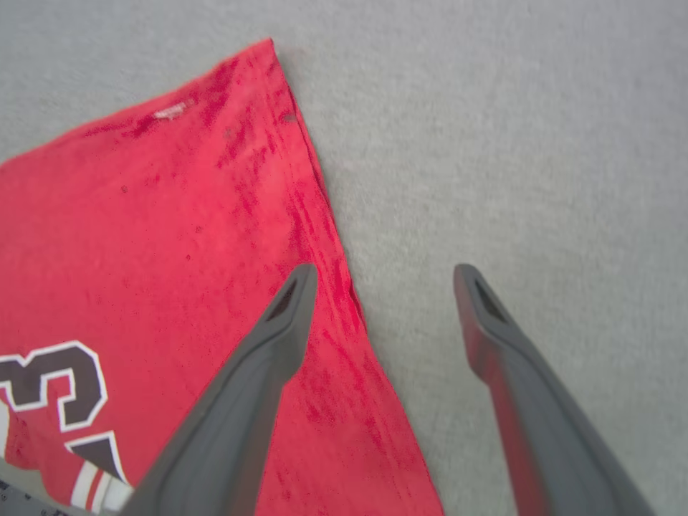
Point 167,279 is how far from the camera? about 22.0cm
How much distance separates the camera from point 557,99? about 22.7cm
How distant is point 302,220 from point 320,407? about 10.8cm
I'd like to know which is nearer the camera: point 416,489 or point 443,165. point 416,489
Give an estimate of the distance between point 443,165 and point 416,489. about 18.8cm
